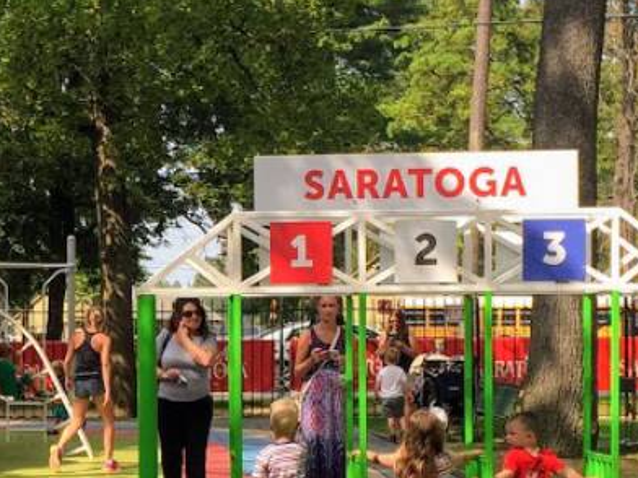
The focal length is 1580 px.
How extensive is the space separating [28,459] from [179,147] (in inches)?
899

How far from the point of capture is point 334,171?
9011 millimetres

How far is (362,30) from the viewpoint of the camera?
45.1 meters

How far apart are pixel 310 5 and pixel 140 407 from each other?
18.7 meters

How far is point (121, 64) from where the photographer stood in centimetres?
2587

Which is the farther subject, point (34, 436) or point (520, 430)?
point (34, 436)

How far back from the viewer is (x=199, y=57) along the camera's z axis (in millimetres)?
25987

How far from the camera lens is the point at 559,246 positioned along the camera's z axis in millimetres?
9031

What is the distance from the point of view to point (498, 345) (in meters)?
36.2

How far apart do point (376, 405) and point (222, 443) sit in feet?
12.2

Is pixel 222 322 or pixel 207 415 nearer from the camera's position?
pixel 207 415

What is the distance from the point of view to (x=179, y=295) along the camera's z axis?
863cm

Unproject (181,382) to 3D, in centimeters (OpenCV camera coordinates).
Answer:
(-103, 108, 1186)

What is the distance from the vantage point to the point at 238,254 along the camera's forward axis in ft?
28.8

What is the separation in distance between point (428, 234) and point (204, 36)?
1759cm

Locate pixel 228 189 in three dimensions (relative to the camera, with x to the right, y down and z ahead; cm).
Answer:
(-209, -115, 3671)

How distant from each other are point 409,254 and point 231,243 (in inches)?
38.6

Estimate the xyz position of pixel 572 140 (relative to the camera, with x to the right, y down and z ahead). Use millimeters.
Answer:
(3017, -1175, 19683)

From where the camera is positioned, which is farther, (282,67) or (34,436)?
(282,67)

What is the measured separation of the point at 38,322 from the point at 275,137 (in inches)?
1646

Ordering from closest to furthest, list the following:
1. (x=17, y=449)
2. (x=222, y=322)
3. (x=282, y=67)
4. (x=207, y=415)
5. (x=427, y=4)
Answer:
(x=207, y=415)
(x=17, y=449)
(x=282, y=67)
(x=222, y=322)
(x=427, y=4)

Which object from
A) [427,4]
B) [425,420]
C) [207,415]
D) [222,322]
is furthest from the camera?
[427,4]

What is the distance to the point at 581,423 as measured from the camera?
19.5 meters
